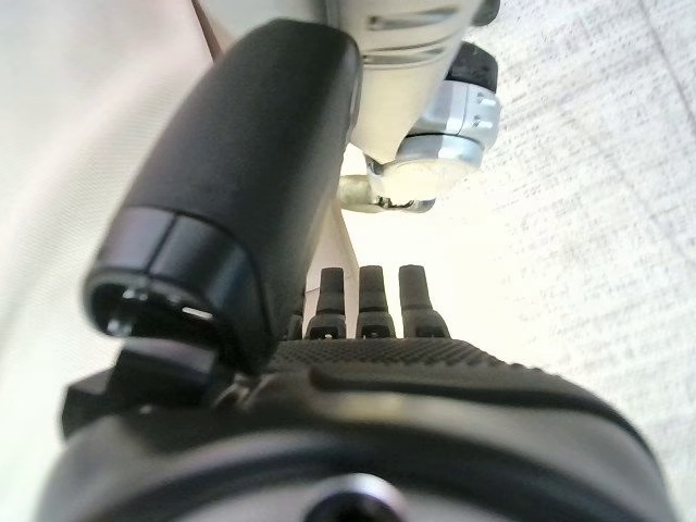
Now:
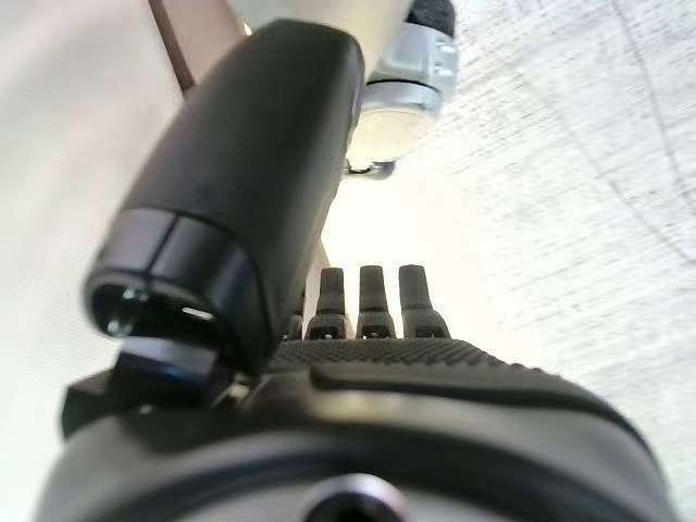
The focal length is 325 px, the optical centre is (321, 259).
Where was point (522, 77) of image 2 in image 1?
[570, 114]
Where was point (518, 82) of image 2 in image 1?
[565, 118]
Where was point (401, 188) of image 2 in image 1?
[441, 224]
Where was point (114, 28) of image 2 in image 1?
[173, 77]
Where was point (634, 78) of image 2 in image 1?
[690, 116]
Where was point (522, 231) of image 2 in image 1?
[570, 270]
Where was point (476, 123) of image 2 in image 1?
[521, 159]
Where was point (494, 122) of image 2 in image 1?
[540, 158]
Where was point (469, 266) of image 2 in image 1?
[512, 305]
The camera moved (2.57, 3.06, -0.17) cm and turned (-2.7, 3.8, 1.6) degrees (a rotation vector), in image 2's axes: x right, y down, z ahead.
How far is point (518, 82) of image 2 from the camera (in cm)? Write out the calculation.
Same point in image 1: (565, 118)
Lens distortion: small
Corrected for the turn = (565, 118) rotated by (2.7, -3.8, -1.6) degrees = (534, 100)
Disparity in y = 100 − 82 = 18 px
Pixels from centre = 100 − 259 = -159 px
Depth = (focal length × move down − pixels from centre × move ahead) ÷ disparity = (325 × 3.06 − (-159) × (-0.17)) ÷ 18 = (994.5 − 27.03) ÷ 18 = 967.47 ÷ 18 = 53.7 cm
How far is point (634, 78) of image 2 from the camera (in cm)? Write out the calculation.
Same point in image 1: (690, 116)
Lens distortion: too large to triangulate
Depth ≈ 51.1 cm
